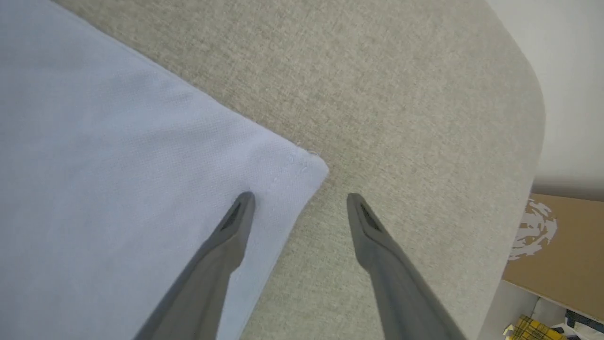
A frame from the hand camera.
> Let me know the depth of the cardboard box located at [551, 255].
499 millimetres
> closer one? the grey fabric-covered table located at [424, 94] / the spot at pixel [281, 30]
the spot at pixel [281, 30]
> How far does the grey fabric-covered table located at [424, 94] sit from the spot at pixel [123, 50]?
166 millimetres
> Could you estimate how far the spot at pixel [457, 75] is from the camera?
166 millimetres
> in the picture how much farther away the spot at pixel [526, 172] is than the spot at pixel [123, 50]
124 millimetres
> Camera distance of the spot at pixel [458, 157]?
168 millimetres
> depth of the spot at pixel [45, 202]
83 millimetres
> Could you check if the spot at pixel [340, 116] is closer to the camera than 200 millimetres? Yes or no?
yes
